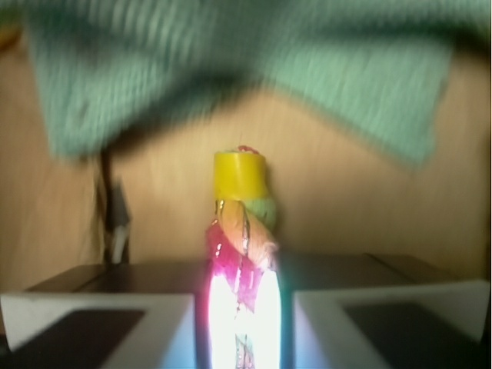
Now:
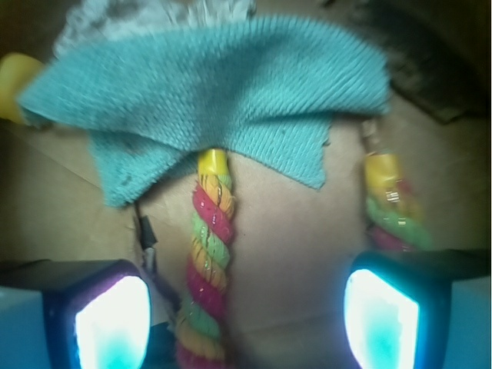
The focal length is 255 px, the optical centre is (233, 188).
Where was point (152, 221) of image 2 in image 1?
[127, 187]
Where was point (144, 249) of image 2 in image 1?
[109, 229]
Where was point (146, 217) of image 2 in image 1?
[118, 180]
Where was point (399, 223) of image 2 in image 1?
out of view
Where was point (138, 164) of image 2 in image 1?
[101, 84]
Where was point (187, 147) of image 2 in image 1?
[189, 46]
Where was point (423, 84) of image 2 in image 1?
out of view
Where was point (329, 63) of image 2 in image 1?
out of view
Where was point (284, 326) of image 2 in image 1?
out of view
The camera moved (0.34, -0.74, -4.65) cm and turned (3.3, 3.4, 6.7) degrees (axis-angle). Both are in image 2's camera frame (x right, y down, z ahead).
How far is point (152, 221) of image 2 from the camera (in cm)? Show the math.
In image 1: (127, 187)
Lens distortion: small
Without the rotation = (127, 187) rotated by (-3.3, -3.4, -6.7) degrees = (110, 216)
Parallax in x = 110 - 152 = -42 px
Pixels from centre = 110 - 233 = -123 px
Depth = (focal length × move right - pixels from centre × move ahead) / parallax = (255 × 0.34 - (-123) × (-4.65)) / (-42) = (86.7 - 571.95) / (-42) = -485.25 / (-42) = 11.6 cm
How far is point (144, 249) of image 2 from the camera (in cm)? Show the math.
In image 1: (109, 229)
Lens distortion: small
Without the rotation = (109, 229) rotated by (-3.3, -3.4, -6.7) degrees = (95, 262)
Parallax in x = 95 - 144 = -49 px
Pixels from centre = 95 - 233 = -138 px
Depth = (focal length × move right - pixels from centre × move ahead) / parallax = (255 × 0.34 - (-138) × (-4.65)) / (-49) = (86.7 - 641.7) / (-49) = -555 / (-49) = 11.3 cm
